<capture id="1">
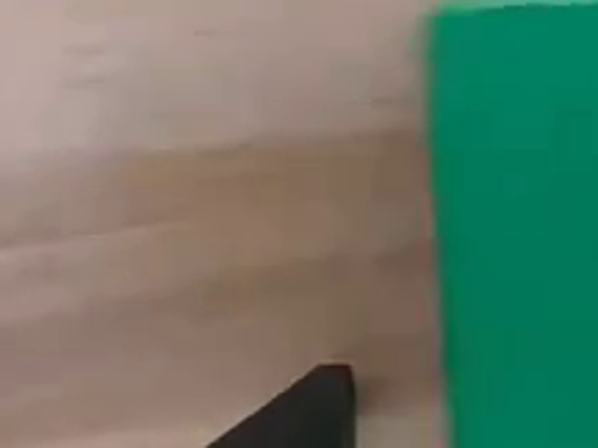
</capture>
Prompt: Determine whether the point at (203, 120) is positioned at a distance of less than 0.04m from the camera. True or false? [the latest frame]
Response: False

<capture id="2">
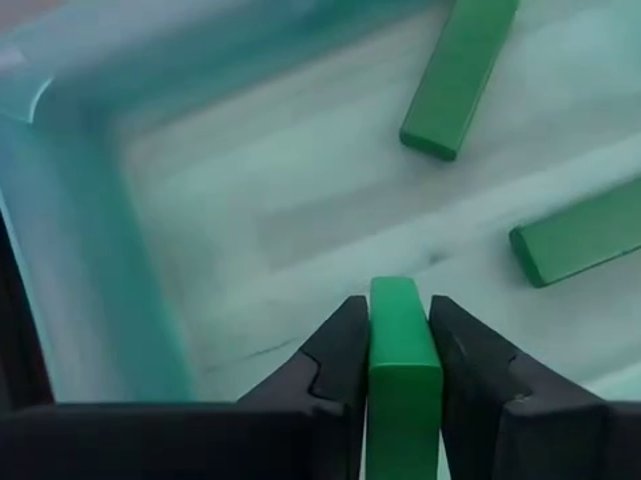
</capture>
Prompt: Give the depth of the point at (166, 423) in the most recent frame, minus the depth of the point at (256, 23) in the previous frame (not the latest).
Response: -0.066m

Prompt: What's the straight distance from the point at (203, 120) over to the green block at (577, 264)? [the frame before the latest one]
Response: ~0.046m

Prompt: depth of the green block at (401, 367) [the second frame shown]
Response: ~0.074m

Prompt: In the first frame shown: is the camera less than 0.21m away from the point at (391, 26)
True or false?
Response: True

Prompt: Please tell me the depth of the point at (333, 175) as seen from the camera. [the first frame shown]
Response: ~0.105m

